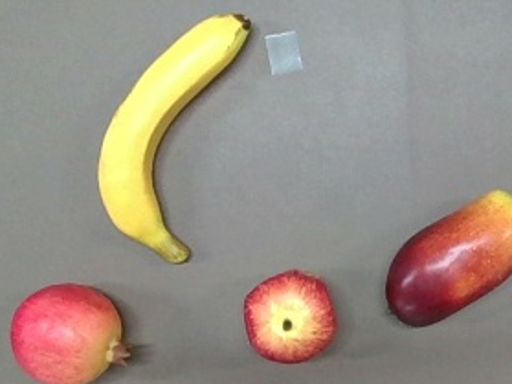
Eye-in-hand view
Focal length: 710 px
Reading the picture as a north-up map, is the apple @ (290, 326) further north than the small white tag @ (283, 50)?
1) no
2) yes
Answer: 1)
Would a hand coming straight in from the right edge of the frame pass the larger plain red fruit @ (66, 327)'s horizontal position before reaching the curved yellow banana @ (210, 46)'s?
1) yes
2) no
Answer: 2)
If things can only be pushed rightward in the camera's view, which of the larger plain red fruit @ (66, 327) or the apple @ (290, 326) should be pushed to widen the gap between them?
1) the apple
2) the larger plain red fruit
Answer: 1)
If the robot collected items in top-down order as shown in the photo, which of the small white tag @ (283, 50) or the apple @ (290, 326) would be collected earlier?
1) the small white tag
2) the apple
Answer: 1)
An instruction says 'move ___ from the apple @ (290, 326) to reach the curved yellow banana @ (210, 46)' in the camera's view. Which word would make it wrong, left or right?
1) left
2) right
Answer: 2)
